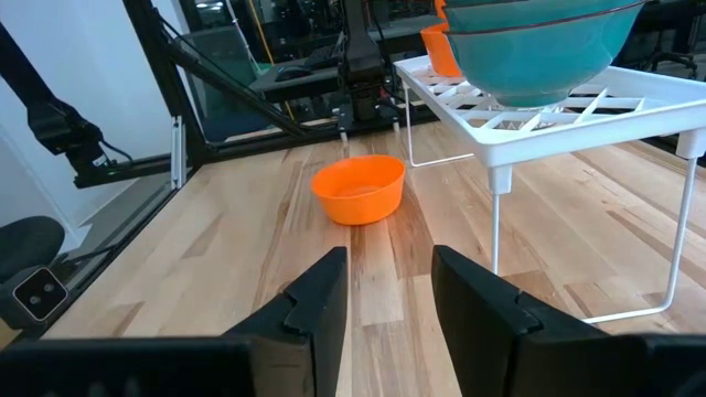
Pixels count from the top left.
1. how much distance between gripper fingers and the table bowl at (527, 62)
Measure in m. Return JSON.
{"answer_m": 0.16}
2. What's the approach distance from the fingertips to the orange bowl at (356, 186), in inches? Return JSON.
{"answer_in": 15}
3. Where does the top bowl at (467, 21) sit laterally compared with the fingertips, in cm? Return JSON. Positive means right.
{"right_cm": 5}
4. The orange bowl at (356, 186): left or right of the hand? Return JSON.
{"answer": "left"}
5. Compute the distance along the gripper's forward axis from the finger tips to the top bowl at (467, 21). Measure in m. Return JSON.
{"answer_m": 0.14}
